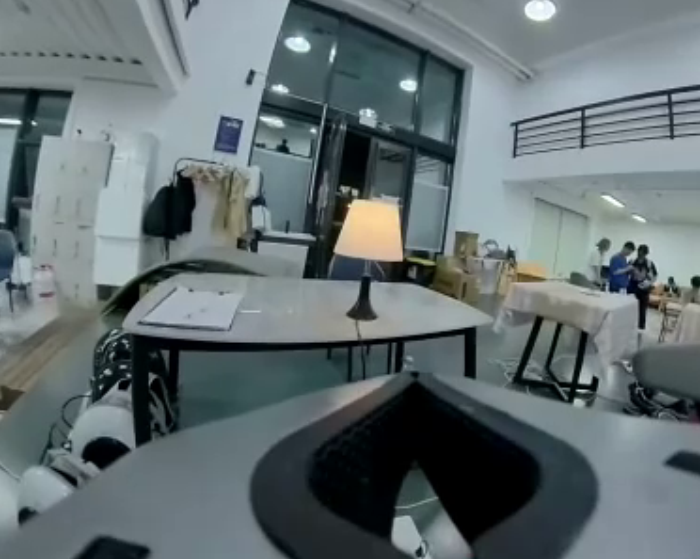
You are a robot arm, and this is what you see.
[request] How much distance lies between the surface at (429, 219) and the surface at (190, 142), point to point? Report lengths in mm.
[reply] ~3939mm
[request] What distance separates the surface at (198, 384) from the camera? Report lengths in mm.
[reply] The surface at (198, 384) sits about 1633mm away.
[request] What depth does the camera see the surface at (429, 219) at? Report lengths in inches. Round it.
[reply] The depth is 194in.
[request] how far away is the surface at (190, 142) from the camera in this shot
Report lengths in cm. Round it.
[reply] Roughly 320cm from the viewpoint.
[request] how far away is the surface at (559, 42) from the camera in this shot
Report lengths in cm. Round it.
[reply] Estimated at 314cm.
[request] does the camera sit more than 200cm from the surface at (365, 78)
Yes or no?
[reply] yes
